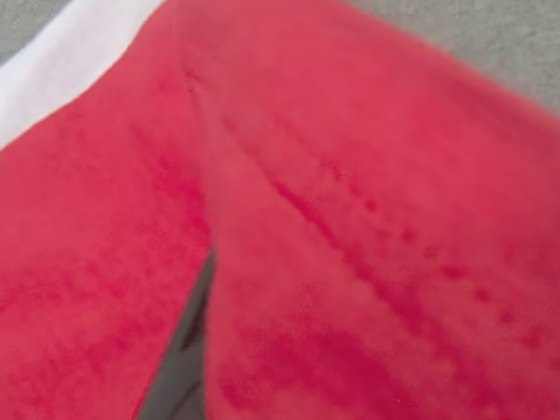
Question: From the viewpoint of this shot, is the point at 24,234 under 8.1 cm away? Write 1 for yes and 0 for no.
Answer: 0

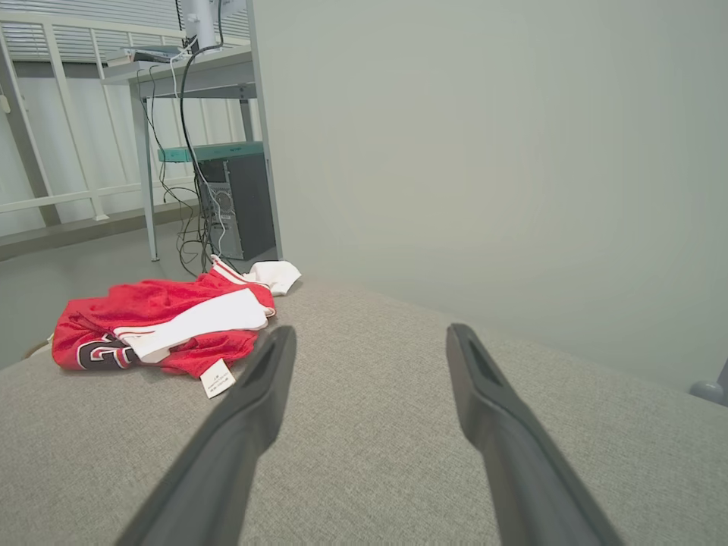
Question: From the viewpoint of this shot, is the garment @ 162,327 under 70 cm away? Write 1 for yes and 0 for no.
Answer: 1

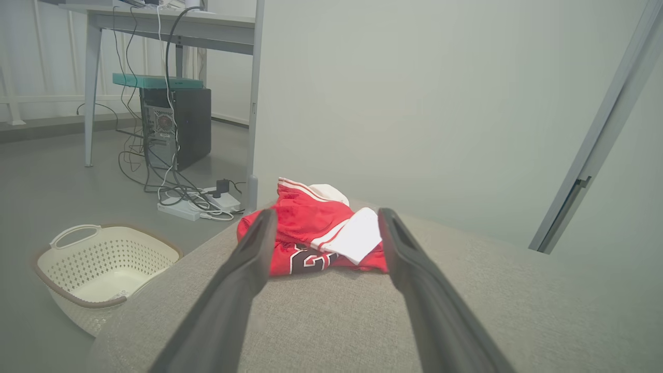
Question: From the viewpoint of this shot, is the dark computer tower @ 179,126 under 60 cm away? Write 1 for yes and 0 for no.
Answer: 0

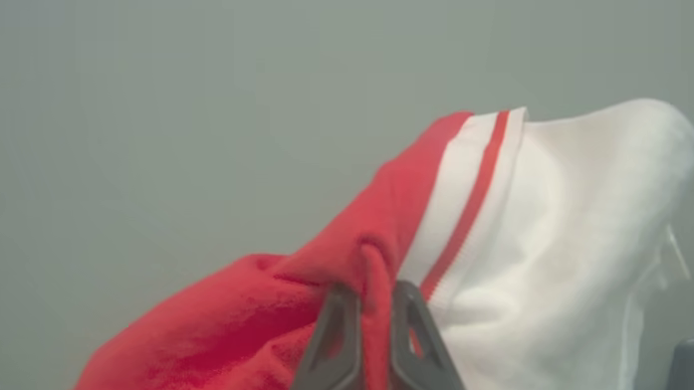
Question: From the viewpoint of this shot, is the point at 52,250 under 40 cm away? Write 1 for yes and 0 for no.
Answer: 0

